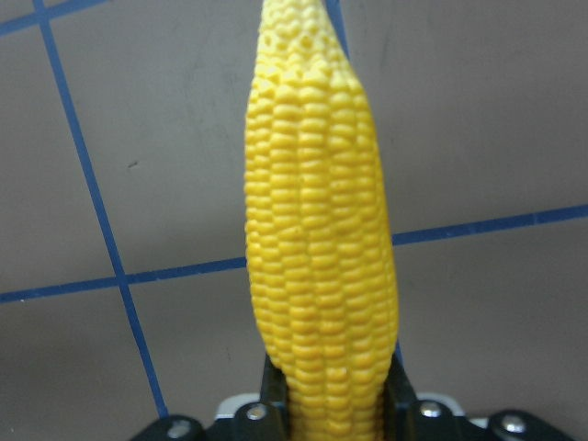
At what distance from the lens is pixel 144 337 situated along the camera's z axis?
40.8cm

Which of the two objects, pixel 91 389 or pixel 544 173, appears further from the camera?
pixel 91 389

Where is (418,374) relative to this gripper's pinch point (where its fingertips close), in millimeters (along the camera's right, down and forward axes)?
(92, 74, 205)

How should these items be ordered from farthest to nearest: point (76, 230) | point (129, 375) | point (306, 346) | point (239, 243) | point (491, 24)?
point (129, 375) > point (76, 230) > point (239, 243) > point (491, 24) > point (306, 346)

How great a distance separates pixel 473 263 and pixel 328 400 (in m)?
0.240

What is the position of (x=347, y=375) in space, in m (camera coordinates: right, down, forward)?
(0.015, 0.048, 0.132)

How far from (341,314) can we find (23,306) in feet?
1.379

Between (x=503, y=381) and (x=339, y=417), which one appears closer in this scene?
(x=339, y=417)

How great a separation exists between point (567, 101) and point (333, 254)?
26.5 centimetres

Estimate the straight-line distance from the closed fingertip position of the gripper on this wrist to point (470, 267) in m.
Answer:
0.217

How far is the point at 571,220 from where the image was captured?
0.315 m

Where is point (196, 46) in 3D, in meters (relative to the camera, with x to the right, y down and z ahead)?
(-0.081, -0.138, 0.337)

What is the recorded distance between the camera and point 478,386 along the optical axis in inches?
14.09

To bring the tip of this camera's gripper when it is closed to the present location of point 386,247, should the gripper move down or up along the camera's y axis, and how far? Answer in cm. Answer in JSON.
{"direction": "up", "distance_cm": 5.0}

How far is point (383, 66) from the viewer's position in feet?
1.033

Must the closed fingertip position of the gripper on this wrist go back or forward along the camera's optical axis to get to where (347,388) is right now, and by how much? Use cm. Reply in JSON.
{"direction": "back", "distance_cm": 2.8}

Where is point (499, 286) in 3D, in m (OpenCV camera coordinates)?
(0.159, 0.052, 0.336)

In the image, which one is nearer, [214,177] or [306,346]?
[306,346]

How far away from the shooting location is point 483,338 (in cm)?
34.8

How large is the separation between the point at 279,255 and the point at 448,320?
0.266 m

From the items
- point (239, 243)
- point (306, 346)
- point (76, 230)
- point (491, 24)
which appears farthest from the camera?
point (76, 230)

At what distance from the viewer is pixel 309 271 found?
4.99 inches

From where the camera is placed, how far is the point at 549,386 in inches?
13.65

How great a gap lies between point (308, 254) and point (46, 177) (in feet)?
1.163

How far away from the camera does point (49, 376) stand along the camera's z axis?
441 millimetres

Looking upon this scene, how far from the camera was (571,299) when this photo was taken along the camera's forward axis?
1.077 ft

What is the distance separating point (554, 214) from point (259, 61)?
28.2 cm
